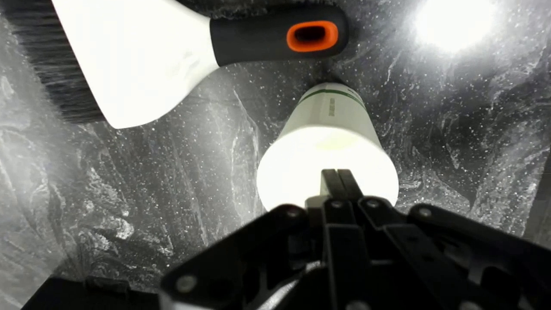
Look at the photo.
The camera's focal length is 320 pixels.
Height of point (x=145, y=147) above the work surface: 0.000 m
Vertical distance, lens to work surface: 0.268 m
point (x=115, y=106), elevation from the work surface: 0.033 m
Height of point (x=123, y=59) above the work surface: 0.035 m
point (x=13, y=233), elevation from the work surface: 0.000 m
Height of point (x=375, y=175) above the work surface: 0.107 m
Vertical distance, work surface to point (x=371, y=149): 0.108 m
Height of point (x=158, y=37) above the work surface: 0.033 m
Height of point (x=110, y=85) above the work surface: 0.036 m
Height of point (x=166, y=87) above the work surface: 0.032 m
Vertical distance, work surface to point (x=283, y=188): 0.107 m
